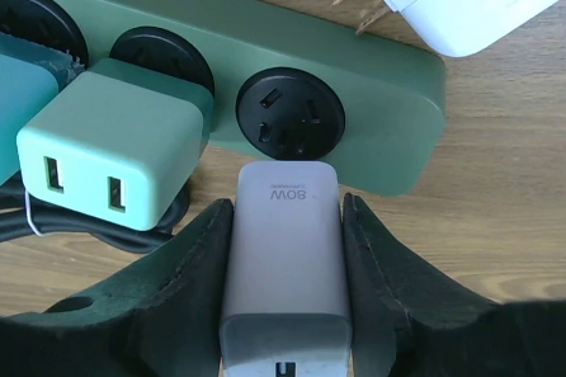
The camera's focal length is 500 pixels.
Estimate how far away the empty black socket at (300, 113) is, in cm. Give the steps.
Actual size ≈ 3.6 cm
Edges: (236, 113), (344, 113)
Size in pixels = 344 − 236 = 108 px
Distance from the camera = focal length × actual size ÷ size in pixels = 500 × 3.6 ÷ 108 = 16.7 cm
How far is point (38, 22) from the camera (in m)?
0.16
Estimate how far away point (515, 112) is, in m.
0.18
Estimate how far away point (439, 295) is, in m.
0.08
